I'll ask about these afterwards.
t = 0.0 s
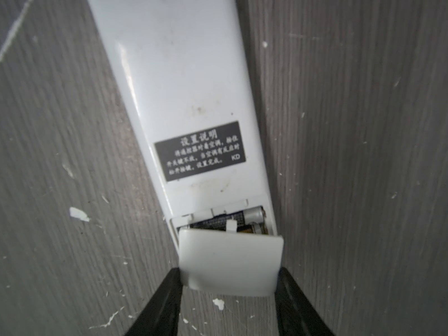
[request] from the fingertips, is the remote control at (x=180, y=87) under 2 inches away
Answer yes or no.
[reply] no
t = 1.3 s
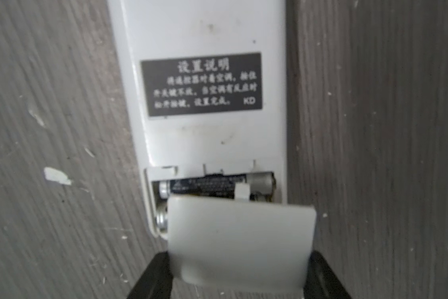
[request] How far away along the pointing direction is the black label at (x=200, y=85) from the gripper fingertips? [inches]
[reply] 0.7
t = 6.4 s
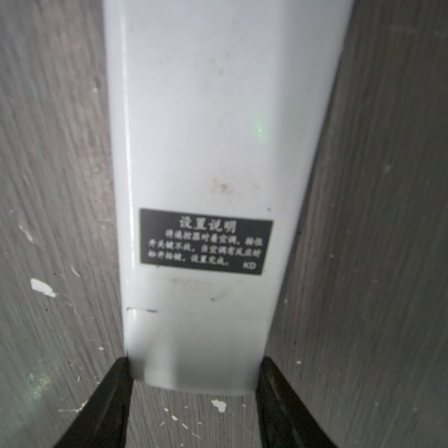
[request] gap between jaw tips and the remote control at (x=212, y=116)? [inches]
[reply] 3.3
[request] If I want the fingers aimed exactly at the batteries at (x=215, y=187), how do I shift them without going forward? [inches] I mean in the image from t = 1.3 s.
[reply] left 0.3 / up 0.9
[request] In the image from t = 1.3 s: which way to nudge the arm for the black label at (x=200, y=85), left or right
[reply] left
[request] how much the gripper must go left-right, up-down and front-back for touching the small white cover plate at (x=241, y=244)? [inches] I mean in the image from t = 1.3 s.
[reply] right 0.1 / up 0.5 / back 0.1
